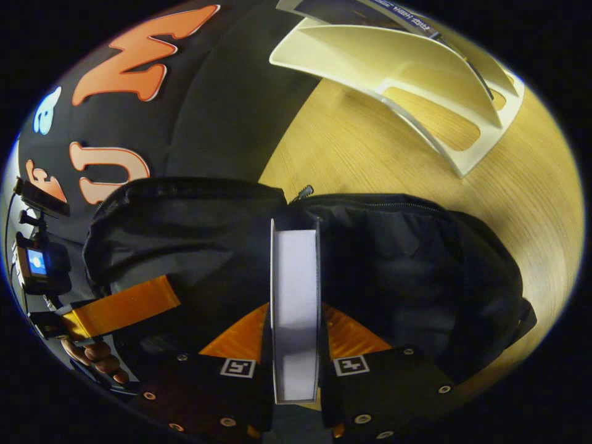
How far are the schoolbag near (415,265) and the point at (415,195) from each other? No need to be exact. 9 cm
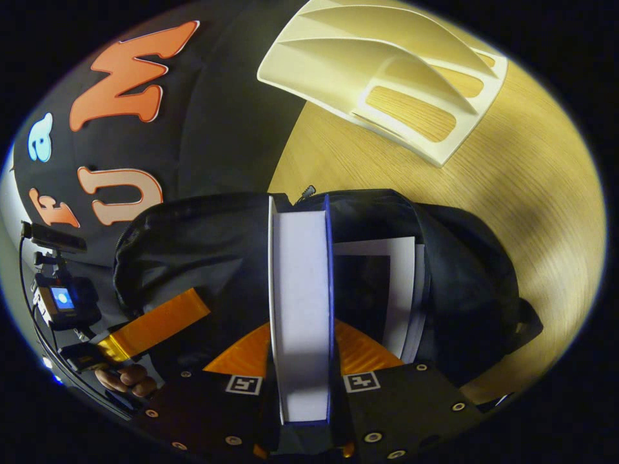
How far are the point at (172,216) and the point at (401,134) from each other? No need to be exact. 27 cm
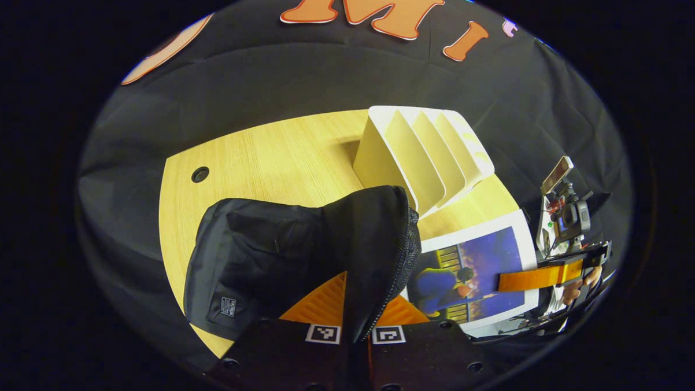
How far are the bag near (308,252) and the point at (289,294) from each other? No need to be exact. 9 cm
